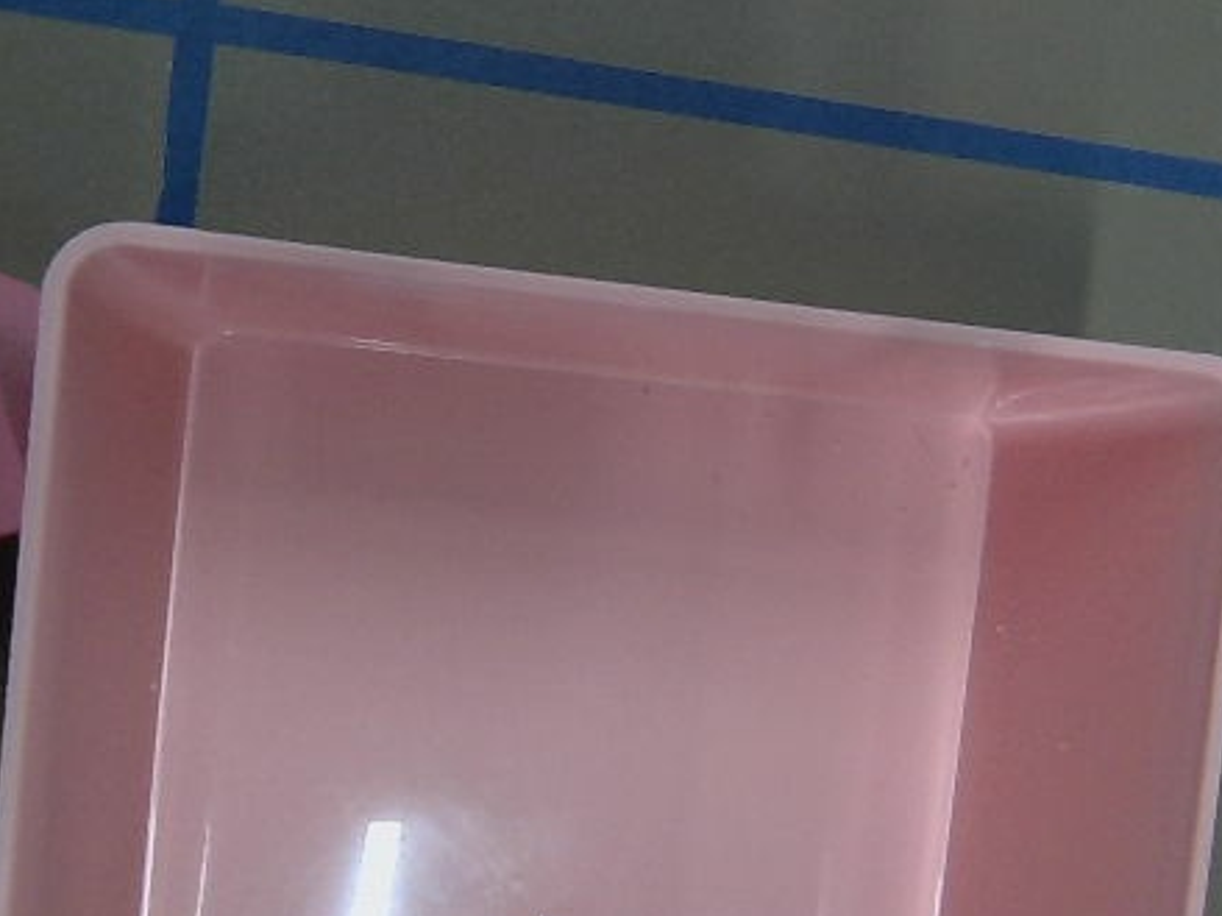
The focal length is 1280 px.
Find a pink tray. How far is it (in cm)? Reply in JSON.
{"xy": [602, 728], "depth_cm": 35.8}
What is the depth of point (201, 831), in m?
0.345
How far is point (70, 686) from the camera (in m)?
0.268
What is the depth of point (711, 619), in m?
0.360
